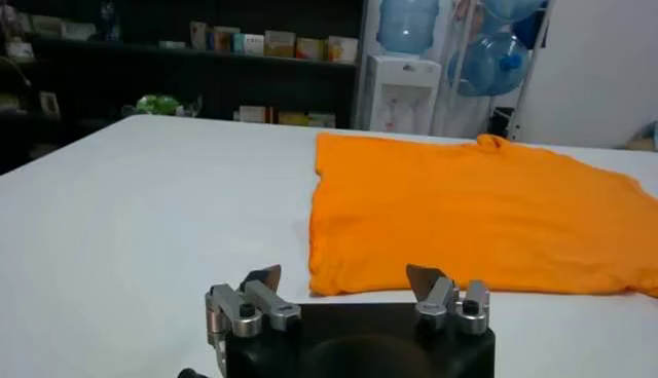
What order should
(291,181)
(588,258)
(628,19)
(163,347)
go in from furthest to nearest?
1. (628,19)
2. (291,181)
3. (588,258)
4. (163,347)

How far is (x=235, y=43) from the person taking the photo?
5.576 ft

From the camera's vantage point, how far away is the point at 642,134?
2030 millimetres

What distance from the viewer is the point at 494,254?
13.85 inches

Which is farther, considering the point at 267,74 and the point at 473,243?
the point at 267,74

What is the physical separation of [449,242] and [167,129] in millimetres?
558

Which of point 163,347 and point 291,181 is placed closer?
point 163,347

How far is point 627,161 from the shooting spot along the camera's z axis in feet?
2.287

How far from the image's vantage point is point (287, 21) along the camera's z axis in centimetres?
173.2

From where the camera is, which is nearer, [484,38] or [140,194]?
[140,194]

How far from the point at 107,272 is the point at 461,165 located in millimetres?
522

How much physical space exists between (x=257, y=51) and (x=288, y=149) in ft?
4.285

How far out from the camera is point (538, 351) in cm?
24.8

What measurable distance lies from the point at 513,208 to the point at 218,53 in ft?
5.037

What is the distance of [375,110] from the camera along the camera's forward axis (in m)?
1.580

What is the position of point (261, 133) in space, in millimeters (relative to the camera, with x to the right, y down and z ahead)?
(-141, -118, 677)

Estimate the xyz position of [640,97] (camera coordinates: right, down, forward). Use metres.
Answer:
(1.784, -0.550, 1.939)

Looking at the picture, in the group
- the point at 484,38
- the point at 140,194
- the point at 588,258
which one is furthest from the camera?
the point at 484,38

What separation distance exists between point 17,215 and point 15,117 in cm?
189.1

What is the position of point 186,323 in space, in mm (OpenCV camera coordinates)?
(-109, 98, 251)

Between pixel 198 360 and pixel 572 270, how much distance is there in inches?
13.76

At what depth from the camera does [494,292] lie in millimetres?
303

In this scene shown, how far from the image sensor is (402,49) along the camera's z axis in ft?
5.108
